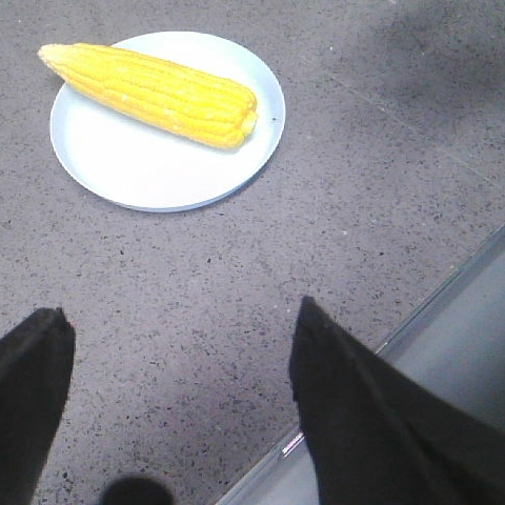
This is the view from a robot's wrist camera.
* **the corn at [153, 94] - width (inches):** 1.8
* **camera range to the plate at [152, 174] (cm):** 39.0
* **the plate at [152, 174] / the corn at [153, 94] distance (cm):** 5.8
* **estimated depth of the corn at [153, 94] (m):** 0.378
